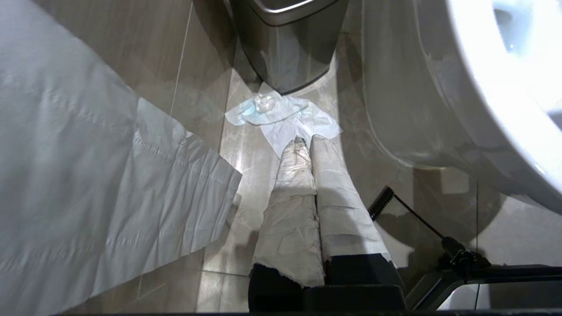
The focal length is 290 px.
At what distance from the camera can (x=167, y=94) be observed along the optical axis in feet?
1.312

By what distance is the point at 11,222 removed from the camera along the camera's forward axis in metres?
0.086

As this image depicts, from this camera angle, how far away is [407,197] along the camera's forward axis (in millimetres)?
658

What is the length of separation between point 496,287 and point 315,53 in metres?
0.493

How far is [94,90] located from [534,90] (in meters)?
0.561

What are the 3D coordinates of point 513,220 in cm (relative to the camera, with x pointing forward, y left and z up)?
(63.9, -53.4, -12.8)

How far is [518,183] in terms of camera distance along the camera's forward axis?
0.285m

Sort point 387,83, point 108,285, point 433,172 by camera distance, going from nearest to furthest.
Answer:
point 108,285 < point 387,83 < point 433,172

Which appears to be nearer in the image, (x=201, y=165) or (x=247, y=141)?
(x=201, y=165)

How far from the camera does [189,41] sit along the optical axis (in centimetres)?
45.0

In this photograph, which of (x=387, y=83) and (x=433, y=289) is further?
(x=387, y=83)

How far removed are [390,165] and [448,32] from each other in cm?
42.6

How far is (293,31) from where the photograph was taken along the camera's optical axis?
461mm

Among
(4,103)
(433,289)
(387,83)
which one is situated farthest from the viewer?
(387,83)

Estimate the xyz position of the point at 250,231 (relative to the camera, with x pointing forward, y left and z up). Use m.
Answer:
(0.649, 0.067, -0.153)

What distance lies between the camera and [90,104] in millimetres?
110

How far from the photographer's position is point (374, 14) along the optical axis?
2.102 ft

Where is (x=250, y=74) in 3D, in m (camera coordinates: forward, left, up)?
(0.724, 0.075, 0.230)

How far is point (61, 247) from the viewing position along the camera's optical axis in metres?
0.107

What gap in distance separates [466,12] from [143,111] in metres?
0.310

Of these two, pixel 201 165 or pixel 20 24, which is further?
pixel 201 165

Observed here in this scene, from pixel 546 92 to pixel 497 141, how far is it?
255mm

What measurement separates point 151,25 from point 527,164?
0.420 m
